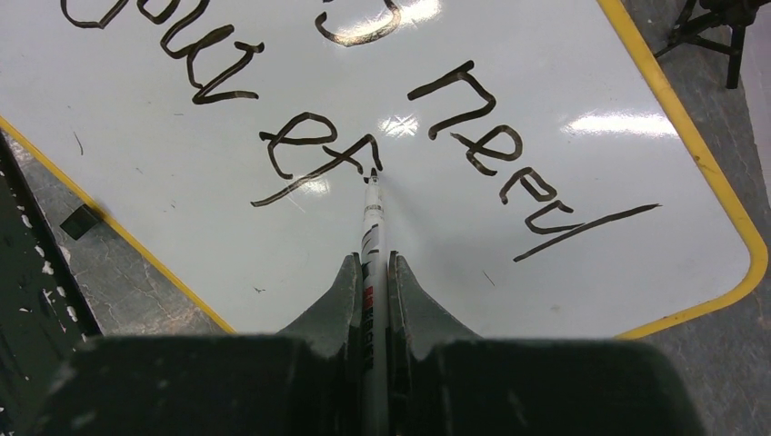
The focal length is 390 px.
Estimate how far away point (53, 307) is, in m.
0.26
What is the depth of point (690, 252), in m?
0.18
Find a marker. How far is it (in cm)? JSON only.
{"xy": [373, 241], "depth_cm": 14.5}
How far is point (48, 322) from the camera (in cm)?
25.8
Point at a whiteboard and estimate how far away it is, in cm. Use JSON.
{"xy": [421, 76], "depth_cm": 17.1}
